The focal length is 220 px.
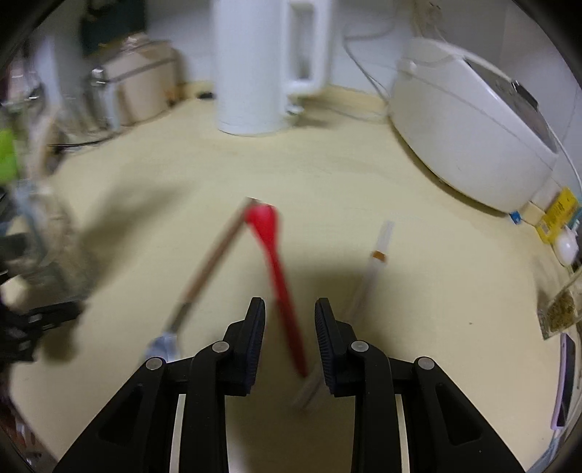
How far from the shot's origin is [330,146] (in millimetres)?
301

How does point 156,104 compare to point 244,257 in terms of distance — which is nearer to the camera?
point 244,257

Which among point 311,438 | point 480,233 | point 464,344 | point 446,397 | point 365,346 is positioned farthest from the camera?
point 480,233

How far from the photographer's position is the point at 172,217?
0.203 meters

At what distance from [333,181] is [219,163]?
14.3cm

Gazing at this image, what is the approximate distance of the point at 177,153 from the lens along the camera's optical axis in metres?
0.280

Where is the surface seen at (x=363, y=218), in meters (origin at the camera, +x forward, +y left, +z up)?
(0.212, -0.075, 0.029)

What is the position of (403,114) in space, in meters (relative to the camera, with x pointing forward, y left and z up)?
(0.291, -0.194, 0.225)

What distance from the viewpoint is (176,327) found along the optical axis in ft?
0.457

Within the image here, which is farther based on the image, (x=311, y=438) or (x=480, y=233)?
(x=480, y=233)

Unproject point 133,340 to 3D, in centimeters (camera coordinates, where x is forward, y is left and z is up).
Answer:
(12.8, 11.5, -6.8)

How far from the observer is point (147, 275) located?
6.38 inches

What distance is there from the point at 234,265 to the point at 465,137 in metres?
0.286

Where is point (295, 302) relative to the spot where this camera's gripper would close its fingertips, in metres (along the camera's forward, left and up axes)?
(0.028, -0.005, -0.002)

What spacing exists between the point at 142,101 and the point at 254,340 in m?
0.534

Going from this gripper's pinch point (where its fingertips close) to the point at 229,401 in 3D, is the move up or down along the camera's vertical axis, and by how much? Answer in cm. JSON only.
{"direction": "down", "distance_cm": 5.9}

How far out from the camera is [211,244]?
0.185 meters

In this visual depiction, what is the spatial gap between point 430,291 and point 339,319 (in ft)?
0.294

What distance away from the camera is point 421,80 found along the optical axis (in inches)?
7.95

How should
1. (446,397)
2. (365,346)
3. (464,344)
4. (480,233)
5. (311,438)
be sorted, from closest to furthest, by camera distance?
(446,397), (365,346), (311,438), (464,344), (480,233)

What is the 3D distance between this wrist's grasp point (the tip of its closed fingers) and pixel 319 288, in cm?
4.2

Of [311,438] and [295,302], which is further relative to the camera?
[295,302]

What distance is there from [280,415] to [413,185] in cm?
29.3

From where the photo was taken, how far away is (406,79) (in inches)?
9.51

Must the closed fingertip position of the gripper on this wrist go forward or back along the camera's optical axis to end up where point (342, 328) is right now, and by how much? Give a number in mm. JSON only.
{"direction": "back", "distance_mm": 36}

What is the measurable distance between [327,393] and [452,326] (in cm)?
11.9

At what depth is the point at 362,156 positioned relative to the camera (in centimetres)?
29.1
